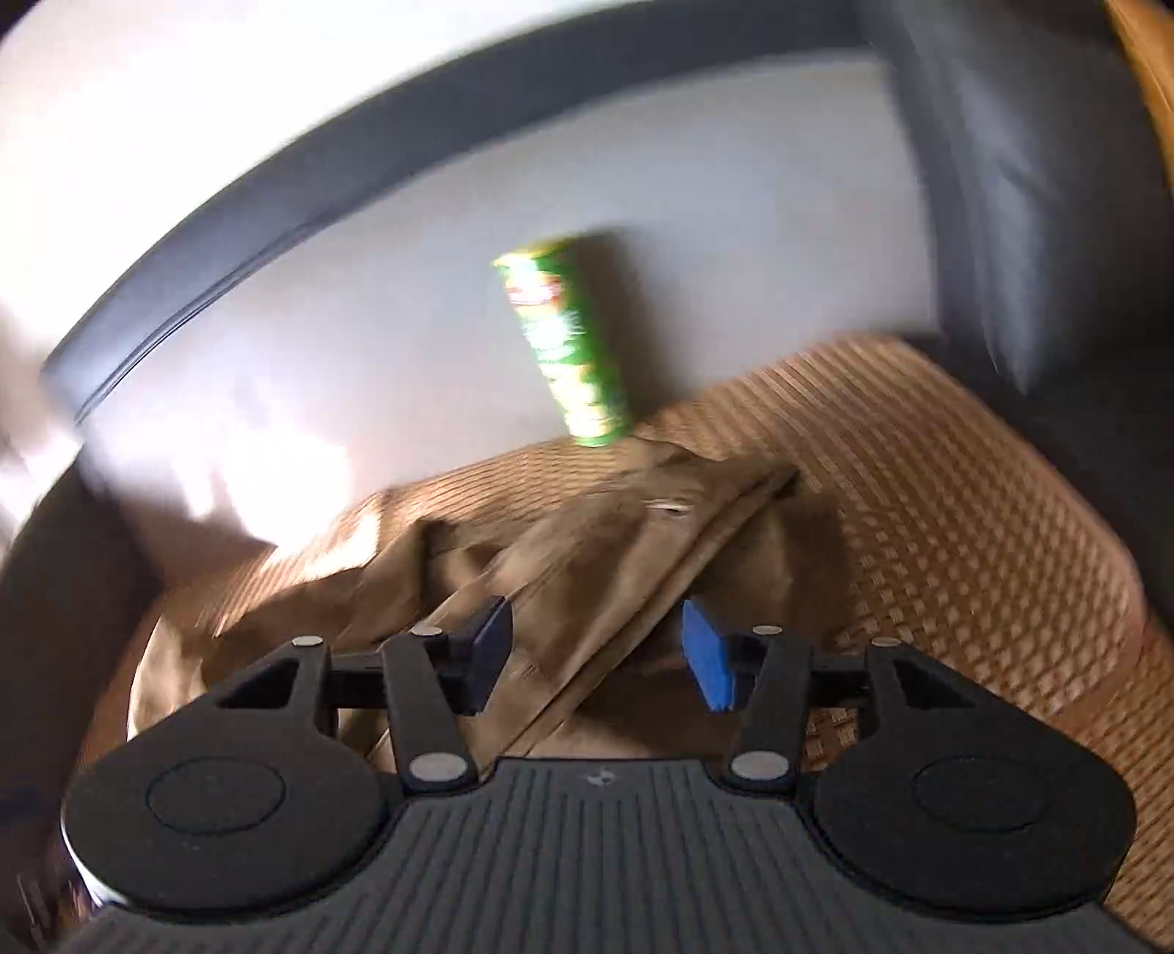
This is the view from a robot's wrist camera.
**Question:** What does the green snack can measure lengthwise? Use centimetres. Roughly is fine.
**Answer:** 21

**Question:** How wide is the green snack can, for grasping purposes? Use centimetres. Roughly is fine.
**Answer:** 7

